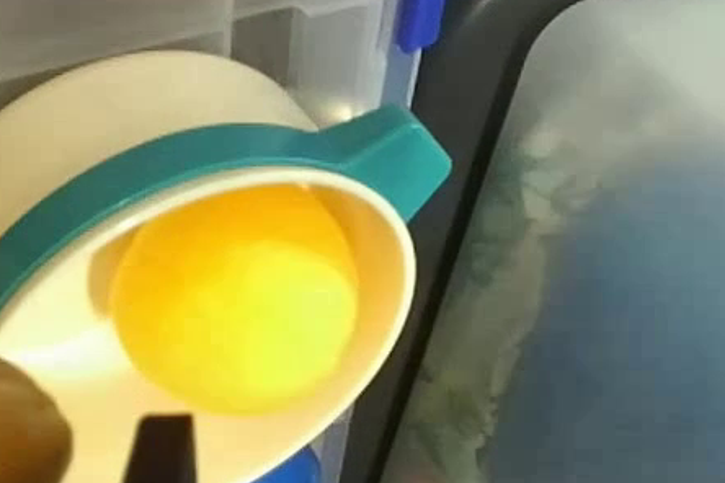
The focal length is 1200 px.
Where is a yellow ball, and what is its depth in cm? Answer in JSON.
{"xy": [231, 304], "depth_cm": 31.2}
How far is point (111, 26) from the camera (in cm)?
29.5
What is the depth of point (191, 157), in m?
0.266
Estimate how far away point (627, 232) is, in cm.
41.8
